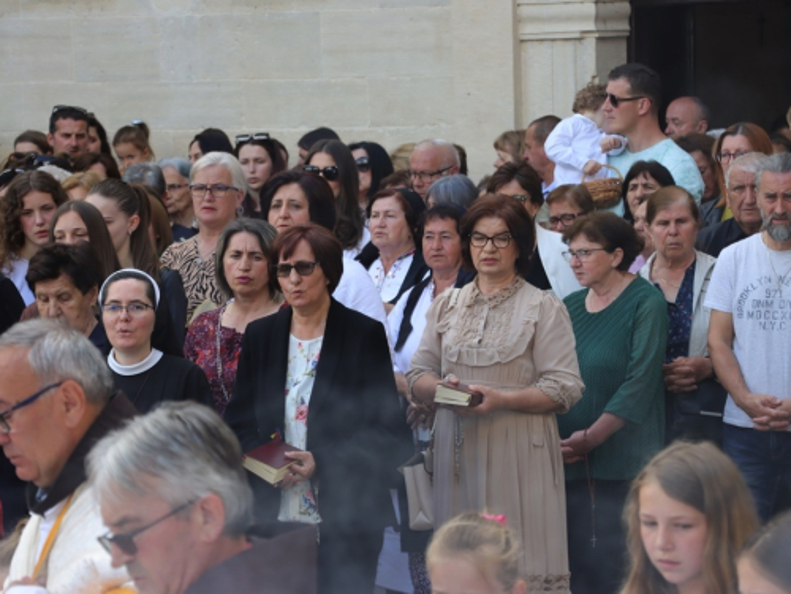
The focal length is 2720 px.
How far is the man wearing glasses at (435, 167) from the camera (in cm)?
1603.1
